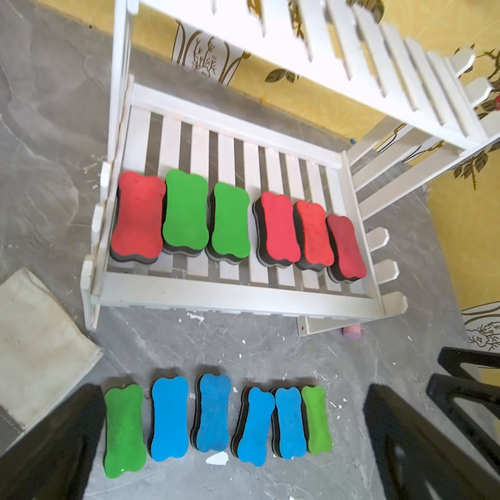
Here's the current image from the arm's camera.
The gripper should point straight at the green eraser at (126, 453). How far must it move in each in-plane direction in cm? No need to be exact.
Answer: To center the green eraser at (126, 453) on the tool axis, the gripper moves 10 cm left and 20 cm down.
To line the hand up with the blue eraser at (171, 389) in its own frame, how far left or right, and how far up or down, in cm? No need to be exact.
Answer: To center the blue eraser at (171, 389) on the tool axis, the gripper moves 6 cm left and 18 cm down.
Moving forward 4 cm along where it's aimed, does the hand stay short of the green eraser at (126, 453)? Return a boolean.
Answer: True
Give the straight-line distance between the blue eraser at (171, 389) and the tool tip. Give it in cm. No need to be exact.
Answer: The blue eraser at (171, 389) is located 24 cm from the end effector's fingertips.
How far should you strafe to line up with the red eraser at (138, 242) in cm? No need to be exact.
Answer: The horizontal offset in the image from the tool tip to the red eraser at (138, 242) is 7 cm left.
